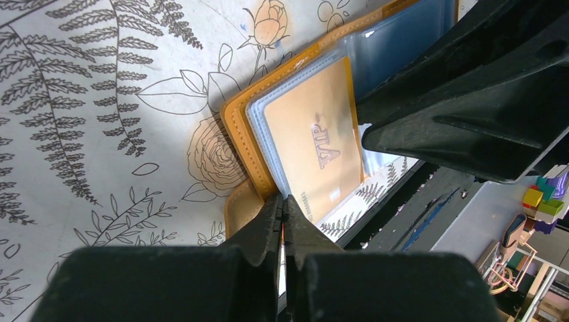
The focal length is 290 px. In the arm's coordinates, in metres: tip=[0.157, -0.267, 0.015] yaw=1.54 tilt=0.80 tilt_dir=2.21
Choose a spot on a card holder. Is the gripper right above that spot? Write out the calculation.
Card holder: at (384, 39)
Spot straight below the gripper: (273, 195)
Offset right in the picture ≈ 0.064 m
Offset up in the picture ≈ 0.076 m
Picture right, in the arm's axes = (cos(yaw), sin(yaw)) = (cos(1.54), sin(1.54)) = (0.031, 1.000)
Picture up, in the arm's axes = (-sin(yaw), cos(yaw)) = (-1.000, 0.031)
Move = offset right × picture right + offset up × picture up = 0.064 × (0.031, 1.000) + 0.076 × (-1.000, 0.031) = (-0.074, 0.066) m
Target = tip + move = (0.157, -0.267) + (-0.074, 0.066) = (0.083, -0.201) m
Length of the move = √((-0.074)² + 0.066²) = 0.099 m
Lined up (within 0.02 m)? 0.099 ≥ 0.02, so no
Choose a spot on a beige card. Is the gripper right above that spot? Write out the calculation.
Beige card: at (311, 115)
Spot straight below the gripper: (273, 195)
Offset right in the picture ≈ 0.016 m
Offset up in the picture ≈ 0.043 m
Picture right, in the arm's axes = (cos(yaw), sin(yaw)) = (cos(1.54), sin(1.54)) = (0.031, 1.000)
Picture up, in the arm's axes = (-sin(yaw), cos(yaw)) = (-1.000, 0.031)
Move = offset right × picture right + offset up × picture up = 0.016 × (0.031, 1.000) + 0.043 × (-1.000, 0.031) = (-0.043, 0.017) m
Target = tip + move = (0.157, -0.267) + (-0.043, 0.017) = (0.114, -0.250) m
Length of the move = √((-0.043)² + 0.017²) = 0.046 m
Lined up (within 0.02 m)? 0.046 ≥ 0.02, so no
